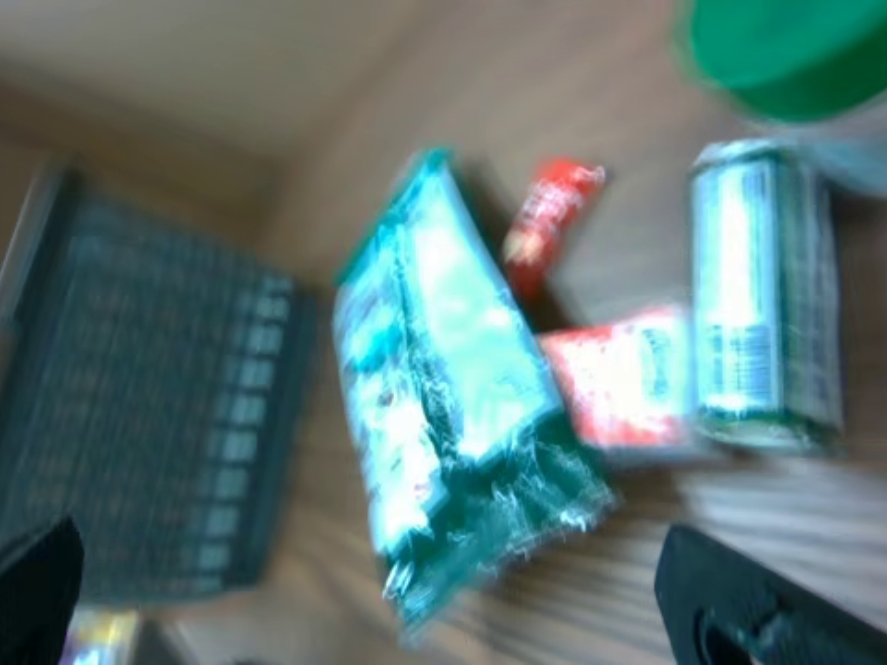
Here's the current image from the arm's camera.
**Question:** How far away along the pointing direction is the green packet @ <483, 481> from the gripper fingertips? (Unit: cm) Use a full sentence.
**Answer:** The forward offset of the green packet @ <483, 481> from the gripper's fingertips along the approach axis is 13.9 cm.

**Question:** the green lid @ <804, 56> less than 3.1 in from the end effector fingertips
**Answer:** nope

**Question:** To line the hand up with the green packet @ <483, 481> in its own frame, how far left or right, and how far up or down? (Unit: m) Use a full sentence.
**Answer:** Aligning the claw with the green packet @ <483, 481> in the gripper's frame takes 0.048 m right and 0.097 m down.

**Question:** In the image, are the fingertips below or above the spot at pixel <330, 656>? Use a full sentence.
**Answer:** In the image, the fingertips are above the spot at pixel <330, 656>.

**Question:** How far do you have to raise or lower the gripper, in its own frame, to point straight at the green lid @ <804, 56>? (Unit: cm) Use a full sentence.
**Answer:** The gripper's vertical error to the green lid @ <804, 56>, expressed in its own frame, is 7.2 cm up.

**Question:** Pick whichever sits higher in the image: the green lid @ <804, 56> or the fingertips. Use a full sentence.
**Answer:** In the image, the green lid @ <804, 56> appears higher than the fingertips.

